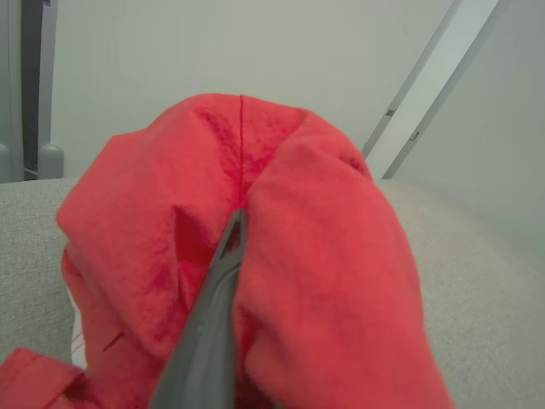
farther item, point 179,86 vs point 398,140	point 398,140
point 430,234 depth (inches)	18.6
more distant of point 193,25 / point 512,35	point 512,35
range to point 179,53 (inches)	20.0
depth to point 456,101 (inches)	33.8
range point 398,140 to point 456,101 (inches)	11.4
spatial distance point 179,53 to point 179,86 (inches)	2.4
